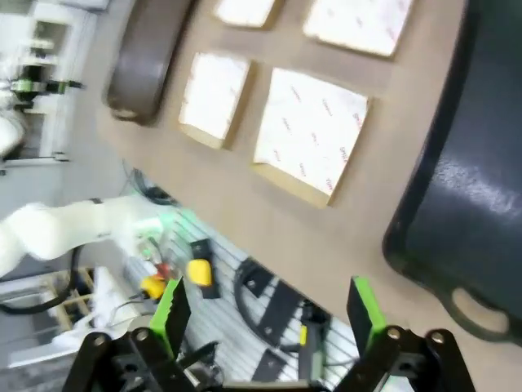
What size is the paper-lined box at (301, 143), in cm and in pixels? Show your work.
Real size ≈ 15.1 cm
Opposite edges: (285, 189), (324, 81)
Apparent size = √((324 − 285)² + (189 − 81)²) = 115 px
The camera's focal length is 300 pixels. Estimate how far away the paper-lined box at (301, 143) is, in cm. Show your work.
Distance from the camera = focal length × real size ÷ apparent size = 300 × 15.1 ÷ 115 = 39.4 cm
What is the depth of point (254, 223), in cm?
43.9
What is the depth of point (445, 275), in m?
0.280
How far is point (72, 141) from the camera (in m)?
3.182
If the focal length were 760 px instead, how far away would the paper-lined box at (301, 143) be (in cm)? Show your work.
Distance from the camera = focal length × real size ÷ apparent size = 760 × 15.1 ÷ 115 = 99.8 cm
